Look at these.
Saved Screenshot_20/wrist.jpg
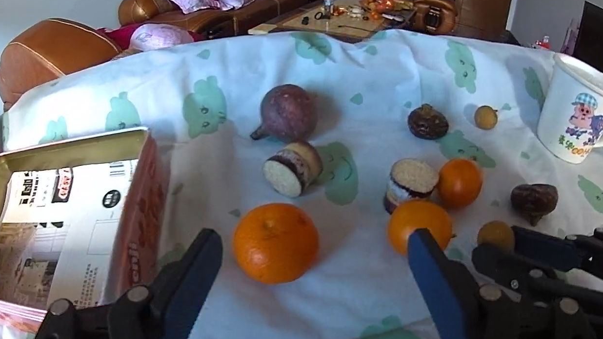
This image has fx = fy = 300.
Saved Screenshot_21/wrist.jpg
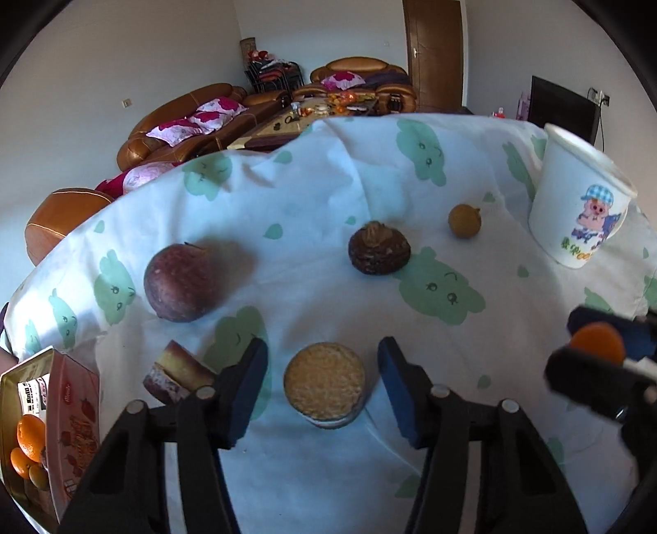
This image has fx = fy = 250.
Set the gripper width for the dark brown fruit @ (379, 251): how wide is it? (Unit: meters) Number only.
0.037
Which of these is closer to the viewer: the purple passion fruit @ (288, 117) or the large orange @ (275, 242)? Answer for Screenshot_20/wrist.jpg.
large orange
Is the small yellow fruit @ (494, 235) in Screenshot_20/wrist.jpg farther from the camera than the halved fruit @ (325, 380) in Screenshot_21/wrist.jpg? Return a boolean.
true
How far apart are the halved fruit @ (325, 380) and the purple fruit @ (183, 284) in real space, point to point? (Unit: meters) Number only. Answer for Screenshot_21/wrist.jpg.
0.094
